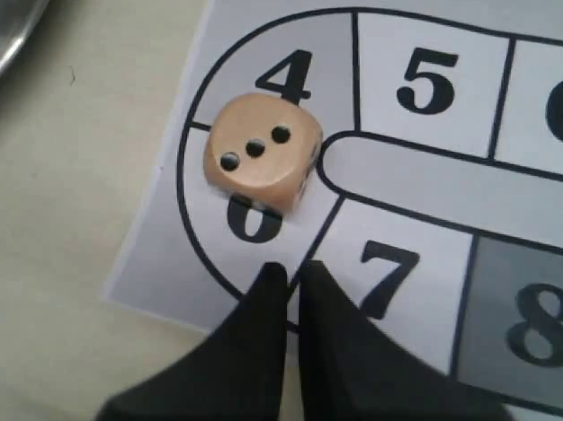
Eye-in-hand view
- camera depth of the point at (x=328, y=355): 7.3 centimeters
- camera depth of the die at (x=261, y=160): 12.3 centimeters
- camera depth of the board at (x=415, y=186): 14.6 centimeters
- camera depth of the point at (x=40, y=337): 14.9 centimeters
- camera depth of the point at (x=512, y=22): 15.2 centimeters
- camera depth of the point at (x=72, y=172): 15.8 centimeters
